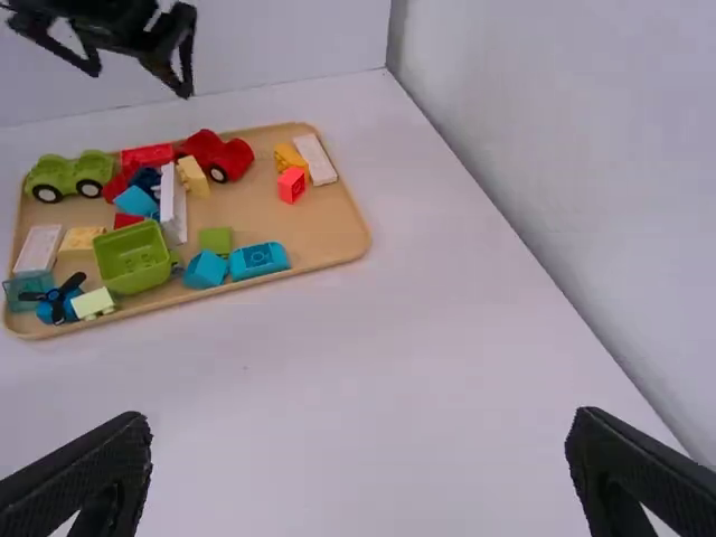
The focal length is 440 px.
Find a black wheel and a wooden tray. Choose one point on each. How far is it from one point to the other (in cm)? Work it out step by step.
Black wheel: at (46, 192), depth ≈ 51.9 cm
Wooden tray: at (321, 229), depth ≈ 52.4 cm
Gap across the image ≈ 33.2 cm
Depth gap = 52.4 − 51.9 = 0.5 cm
Distance = √(gap across the image² + depth gap²) = √(33.2² + 0.5²) = 33.2 cm
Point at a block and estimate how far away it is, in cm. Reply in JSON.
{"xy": [38, 252], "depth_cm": 46.5}
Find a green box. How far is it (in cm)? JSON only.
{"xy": [132, 254], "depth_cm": 46.2}
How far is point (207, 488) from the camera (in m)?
0.35
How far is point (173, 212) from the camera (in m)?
0.49
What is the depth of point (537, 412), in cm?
40.2
